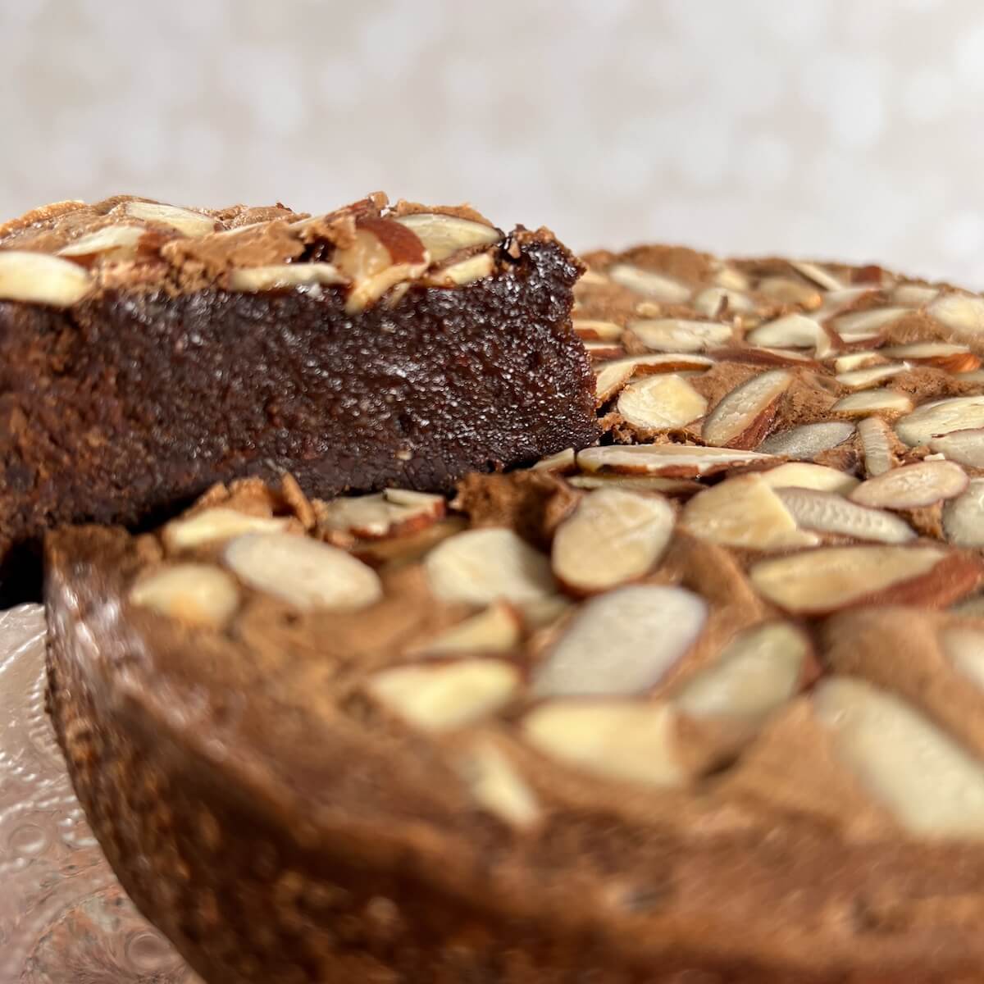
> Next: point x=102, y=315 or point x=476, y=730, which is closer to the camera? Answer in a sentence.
That's point x=476, y=730.
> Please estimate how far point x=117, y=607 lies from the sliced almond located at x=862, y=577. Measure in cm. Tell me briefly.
Roughly 6.9 centimeters.
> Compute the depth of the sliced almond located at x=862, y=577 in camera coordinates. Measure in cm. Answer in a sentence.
It's 16.6 centimeters away.
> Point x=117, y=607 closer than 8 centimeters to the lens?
nope
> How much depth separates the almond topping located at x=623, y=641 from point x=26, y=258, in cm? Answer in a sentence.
Point x=26, y=258 is farther by 2.6 centimeters.
